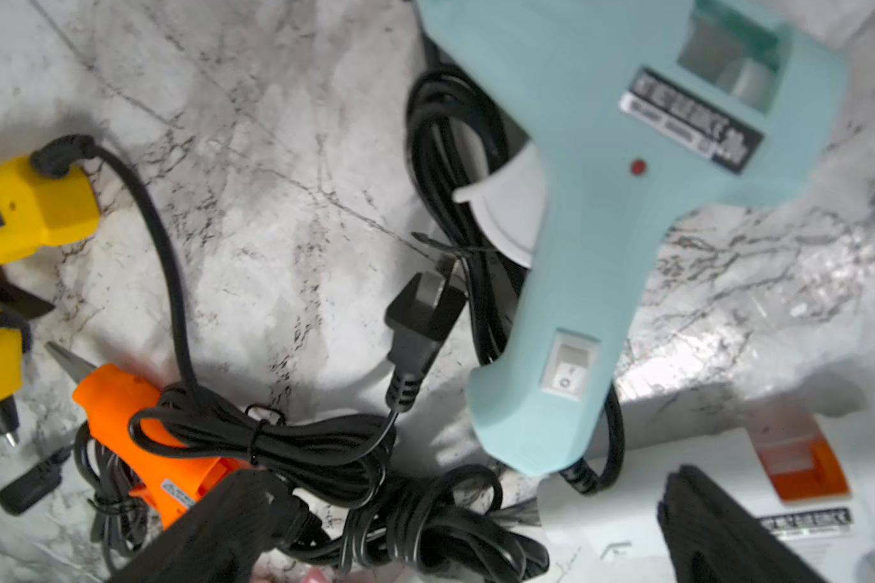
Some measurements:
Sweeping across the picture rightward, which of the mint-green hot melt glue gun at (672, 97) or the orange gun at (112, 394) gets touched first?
The orange gun.
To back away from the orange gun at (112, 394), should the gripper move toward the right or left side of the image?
Right.
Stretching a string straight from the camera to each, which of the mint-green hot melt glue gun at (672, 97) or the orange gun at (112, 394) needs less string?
The mint-green hot melt glue gun.
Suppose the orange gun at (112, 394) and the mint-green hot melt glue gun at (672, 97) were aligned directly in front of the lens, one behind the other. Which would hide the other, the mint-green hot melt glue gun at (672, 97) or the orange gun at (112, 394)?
The mint-green hot melt glue gun.
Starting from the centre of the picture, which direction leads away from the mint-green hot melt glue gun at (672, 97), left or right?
Left.
